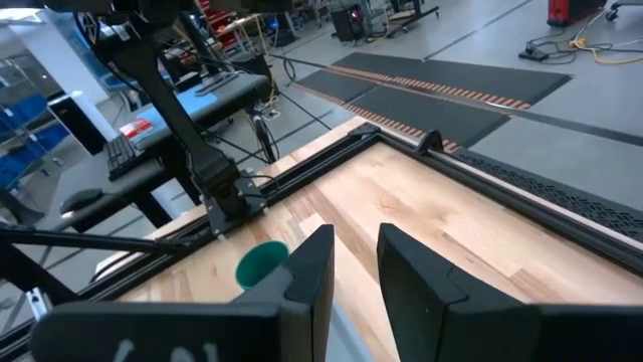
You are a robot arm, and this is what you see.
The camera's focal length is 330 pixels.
Prompt: how far left right up down to get on the cup
I need it in centimeters. A rough figure will do.
Response: 11 centimetres to the left and 22 centimetres down

Prompt: The cup is how far from the camera in centimeters? A rough figure will do.
Response: 48 centimetres

